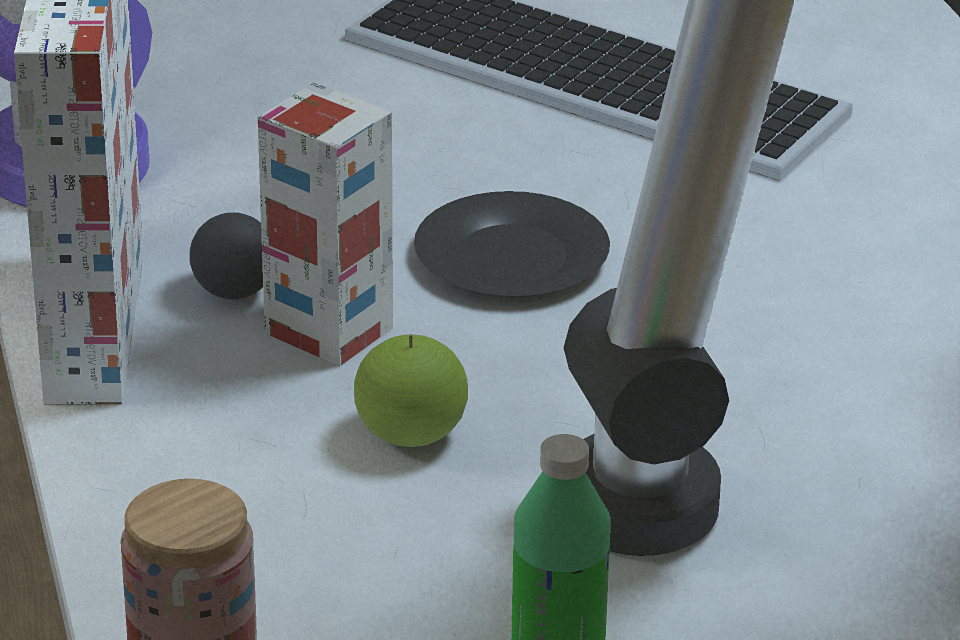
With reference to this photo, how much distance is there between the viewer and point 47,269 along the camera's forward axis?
215.1cm

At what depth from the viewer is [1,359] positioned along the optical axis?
3.874 metres

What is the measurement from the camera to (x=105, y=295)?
2164mm

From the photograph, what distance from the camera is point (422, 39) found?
8.696 ft

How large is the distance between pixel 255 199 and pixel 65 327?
320 mm

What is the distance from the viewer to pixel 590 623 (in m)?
1.919

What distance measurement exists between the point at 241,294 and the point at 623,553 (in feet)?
1.344

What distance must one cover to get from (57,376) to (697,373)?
491mm

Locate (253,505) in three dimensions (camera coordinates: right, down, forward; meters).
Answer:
(-0.158, 0.130, 2.119)

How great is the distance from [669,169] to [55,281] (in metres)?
0.477

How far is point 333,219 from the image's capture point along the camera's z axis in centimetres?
219.1

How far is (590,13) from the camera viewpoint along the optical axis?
8.958 feet

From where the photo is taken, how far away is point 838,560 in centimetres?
207.5

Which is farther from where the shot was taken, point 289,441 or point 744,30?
point 289,441

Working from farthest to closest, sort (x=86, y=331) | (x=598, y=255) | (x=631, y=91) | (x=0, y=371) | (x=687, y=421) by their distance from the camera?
1. (x=0, y=371)
2. (x=631, y=91)
3. (x=598, y=255)
4. (x=86, y=331)
5. (x=687, y=421)

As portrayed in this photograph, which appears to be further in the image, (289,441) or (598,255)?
(598,255)

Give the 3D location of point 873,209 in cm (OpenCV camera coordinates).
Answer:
(31.9, -9.0, 245.6)
